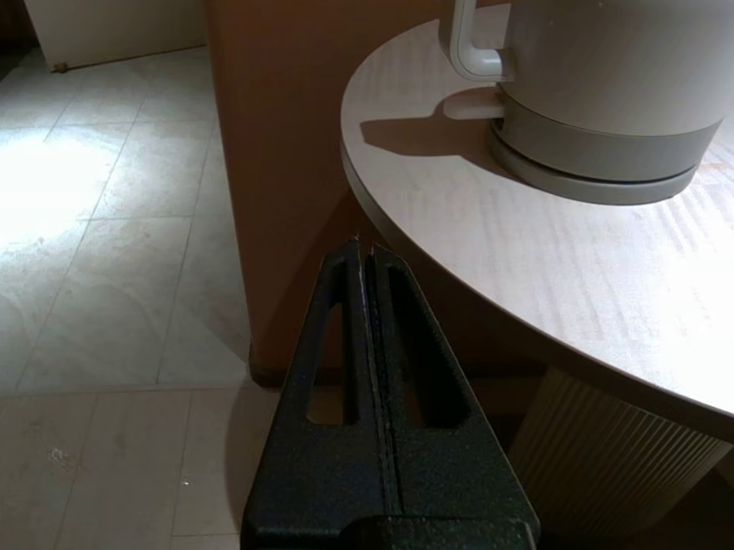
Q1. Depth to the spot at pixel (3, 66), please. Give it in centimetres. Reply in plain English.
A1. The spot at pixel (3, 66) is at a depth of 210 centimetres.

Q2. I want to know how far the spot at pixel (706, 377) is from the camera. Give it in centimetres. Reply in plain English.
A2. The distance from the camera to the spot at pixel (706, 377) is 26 centimetres.

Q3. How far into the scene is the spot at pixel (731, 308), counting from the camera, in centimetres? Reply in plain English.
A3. Along the camera's viewing axis, the spot at pixel (731, 308) is 30 centimetres out.

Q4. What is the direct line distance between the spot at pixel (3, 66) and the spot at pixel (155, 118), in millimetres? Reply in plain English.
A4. Between the spot at pixel (3, 66) and the spot at pixel (155, 118), the distance is 852 millimetres.

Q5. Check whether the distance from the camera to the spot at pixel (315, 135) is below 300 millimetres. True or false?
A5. False

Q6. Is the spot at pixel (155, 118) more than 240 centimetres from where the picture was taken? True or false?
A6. False

